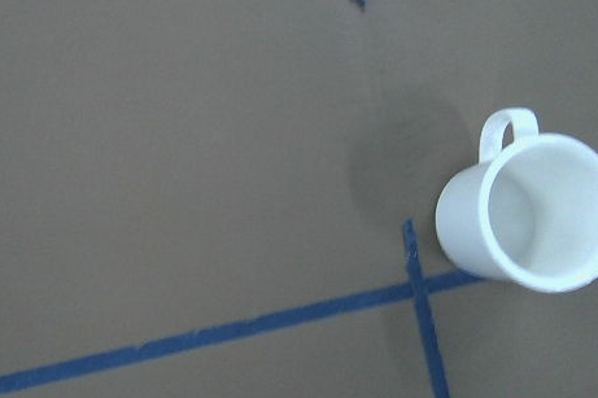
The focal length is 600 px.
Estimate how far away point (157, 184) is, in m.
0.351
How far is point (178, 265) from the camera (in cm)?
34.8
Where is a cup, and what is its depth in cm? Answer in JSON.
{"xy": [529, 217], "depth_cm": 35.5}
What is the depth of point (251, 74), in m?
0.367
